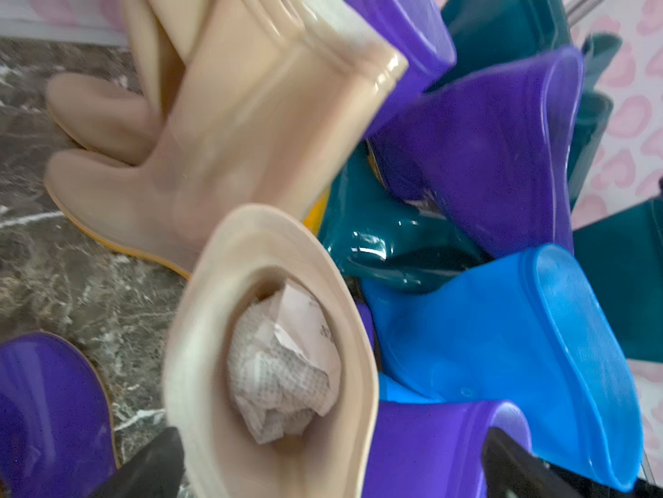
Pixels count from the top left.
Prompt: Once the image is turned upside down by a half-turn rotation, is the beige rain boot at x=293, y=72 on the left or right of the purple rain boot at x=474, y=149?
[A] left
[B] right
Response: B

Prompt: Suppose a half-photo thumbnail must include the purple rain boot at x=474, y=149. Which half, left or right, should it show?
[A] right
[B] left
Response: A

